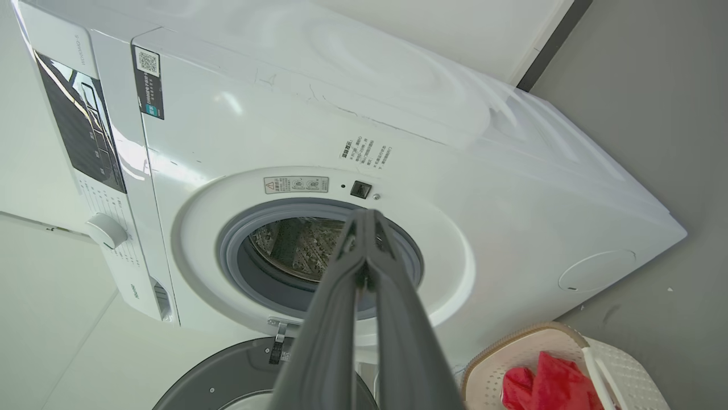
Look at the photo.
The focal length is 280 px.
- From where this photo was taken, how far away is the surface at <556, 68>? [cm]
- 75.7 cm
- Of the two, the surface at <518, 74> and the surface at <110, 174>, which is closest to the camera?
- the surface at <110, 174>
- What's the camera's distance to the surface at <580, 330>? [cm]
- 51.0 cm
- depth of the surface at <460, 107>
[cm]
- 41.4 cm
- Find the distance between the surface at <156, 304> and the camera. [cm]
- 55.4 cm
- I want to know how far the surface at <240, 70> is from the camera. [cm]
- 25.9 cm
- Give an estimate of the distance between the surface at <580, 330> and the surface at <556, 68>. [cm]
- 67.1 cm
